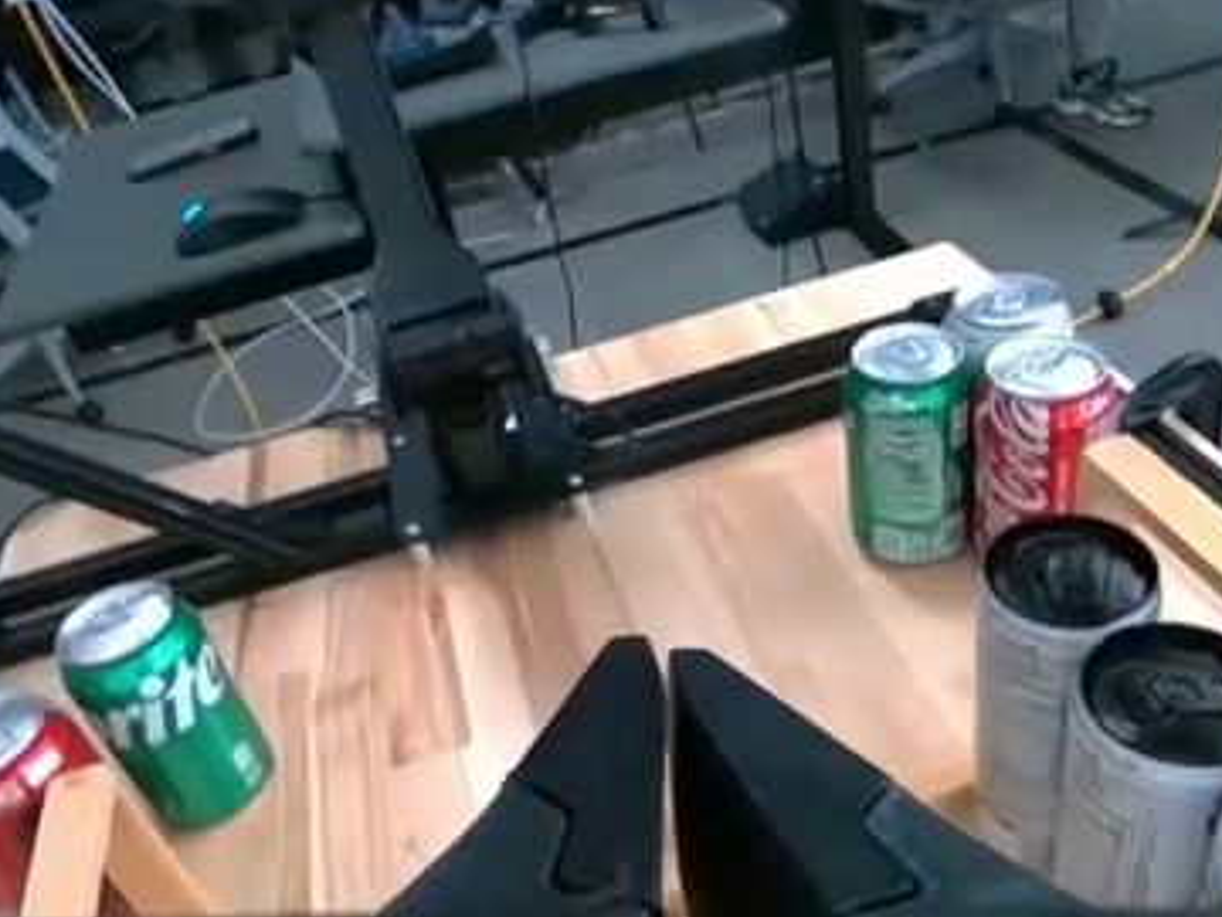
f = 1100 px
**Question:** The green can near 140,663 would fall on which page of a book spread, left or right, if the image is printed mirrored?
**Answer:** Right

**Question:** In this frame rotated by 180 degrees, is the red can near 1047,405 to the left or right of the green can near 140,663?
**Answer:** Left

**Question:** Which side should I shove the red can near 1047,405 from, left or right, so it slides out of the frame across the closer side edge?
**Answer:** Left

